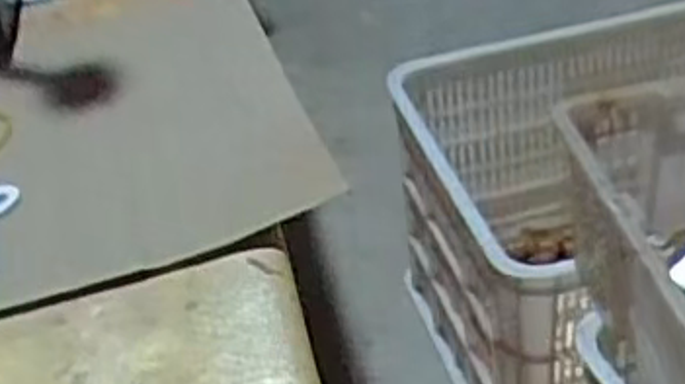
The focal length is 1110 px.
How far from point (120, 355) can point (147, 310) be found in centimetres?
2.3

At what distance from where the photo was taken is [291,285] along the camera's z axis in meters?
0.41

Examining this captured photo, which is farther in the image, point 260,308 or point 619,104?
point 619,104

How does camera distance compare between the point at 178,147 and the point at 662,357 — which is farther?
the point at 662,357

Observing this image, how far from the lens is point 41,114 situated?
50.5 centimetres

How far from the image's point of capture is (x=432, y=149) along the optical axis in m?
1.13

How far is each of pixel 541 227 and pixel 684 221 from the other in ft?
1.66

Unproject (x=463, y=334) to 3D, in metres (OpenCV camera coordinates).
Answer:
(0.137, 0.161, 1.247)

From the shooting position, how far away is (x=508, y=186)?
57.93 inches

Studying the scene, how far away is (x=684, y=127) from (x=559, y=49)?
0.44 metres

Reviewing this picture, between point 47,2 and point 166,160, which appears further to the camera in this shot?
point 47,2

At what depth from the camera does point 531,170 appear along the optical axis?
1475 millimetres

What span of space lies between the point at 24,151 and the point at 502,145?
1.00 metres

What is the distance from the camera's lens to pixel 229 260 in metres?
0.41

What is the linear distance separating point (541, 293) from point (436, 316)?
13.96 inches

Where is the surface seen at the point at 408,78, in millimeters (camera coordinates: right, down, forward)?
(78, -133, 1307)

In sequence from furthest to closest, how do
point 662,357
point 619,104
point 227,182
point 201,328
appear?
point 619,104, point 662,357, point 227,182, point 201,328

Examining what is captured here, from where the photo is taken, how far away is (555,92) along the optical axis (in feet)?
4.72

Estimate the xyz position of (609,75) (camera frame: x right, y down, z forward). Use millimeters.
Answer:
(363, -159, 1503)

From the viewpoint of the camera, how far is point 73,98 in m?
0.52

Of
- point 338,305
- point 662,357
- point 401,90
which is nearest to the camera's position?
point 662,357

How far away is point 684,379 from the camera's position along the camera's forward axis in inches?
31.48

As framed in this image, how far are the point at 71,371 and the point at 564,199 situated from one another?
1.21 metres
